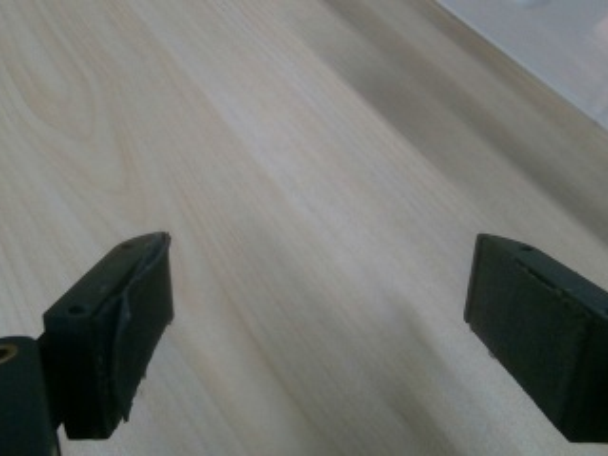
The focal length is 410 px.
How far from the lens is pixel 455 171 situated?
14.7cm

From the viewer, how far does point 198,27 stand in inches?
6.83

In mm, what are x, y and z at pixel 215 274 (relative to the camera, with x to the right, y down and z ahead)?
(-29, 15, 134)

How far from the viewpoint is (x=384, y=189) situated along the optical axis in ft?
0.475

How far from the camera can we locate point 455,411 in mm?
119

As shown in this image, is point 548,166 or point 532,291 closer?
point 532,291

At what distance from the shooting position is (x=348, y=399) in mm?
120

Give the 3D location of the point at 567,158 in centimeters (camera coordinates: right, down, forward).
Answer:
(9.1, -2.4, 14.8)

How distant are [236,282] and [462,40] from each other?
0.131m

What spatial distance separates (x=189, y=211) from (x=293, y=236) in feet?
0.123

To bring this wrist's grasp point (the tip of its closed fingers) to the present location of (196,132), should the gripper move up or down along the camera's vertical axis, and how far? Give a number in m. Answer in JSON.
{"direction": "up", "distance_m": 0.043}

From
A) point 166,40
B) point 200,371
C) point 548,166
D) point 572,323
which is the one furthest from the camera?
point 166,40

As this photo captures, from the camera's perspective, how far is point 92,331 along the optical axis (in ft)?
0.200

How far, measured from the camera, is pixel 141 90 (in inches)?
6.37

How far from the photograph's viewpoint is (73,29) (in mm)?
175

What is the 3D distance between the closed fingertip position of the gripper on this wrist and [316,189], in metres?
0.038

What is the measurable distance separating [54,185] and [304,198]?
9.3 cm

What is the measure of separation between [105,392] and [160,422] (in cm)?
6.2

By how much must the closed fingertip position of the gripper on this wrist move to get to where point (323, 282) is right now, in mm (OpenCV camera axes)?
(4, 11, 20)

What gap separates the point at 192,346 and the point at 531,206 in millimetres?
120

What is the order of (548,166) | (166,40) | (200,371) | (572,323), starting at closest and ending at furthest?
1. (572,323)
2. (200,371)
3. (548,166)
4. (166,40)

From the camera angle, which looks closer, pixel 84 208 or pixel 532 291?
pixel 532 291

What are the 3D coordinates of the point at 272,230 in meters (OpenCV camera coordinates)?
(-0.011, 0.001, 0.139)

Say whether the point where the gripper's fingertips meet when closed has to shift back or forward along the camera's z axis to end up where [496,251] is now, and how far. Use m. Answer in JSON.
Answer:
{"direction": "back", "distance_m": 0.023}

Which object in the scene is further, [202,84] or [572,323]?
[202,84]

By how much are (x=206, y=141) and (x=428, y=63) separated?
0.092 m

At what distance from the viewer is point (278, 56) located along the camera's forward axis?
0.547 ft
